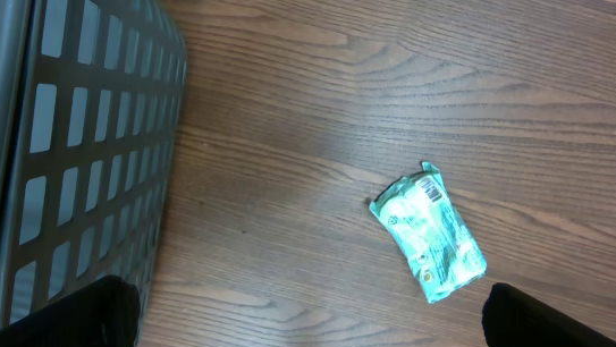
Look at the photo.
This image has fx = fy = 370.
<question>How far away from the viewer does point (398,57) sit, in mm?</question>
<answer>359 mm.</answer>
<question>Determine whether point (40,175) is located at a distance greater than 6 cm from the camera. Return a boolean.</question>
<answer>True</answer>
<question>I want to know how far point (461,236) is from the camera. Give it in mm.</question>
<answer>351 mm.</answer>
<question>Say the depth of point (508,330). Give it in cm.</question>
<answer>8.5 cm.</answer>
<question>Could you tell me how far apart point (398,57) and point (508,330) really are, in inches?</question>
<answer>12.4 in.</answer>
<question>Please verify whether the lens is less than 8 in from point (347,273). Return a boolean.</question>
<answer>False</answer>
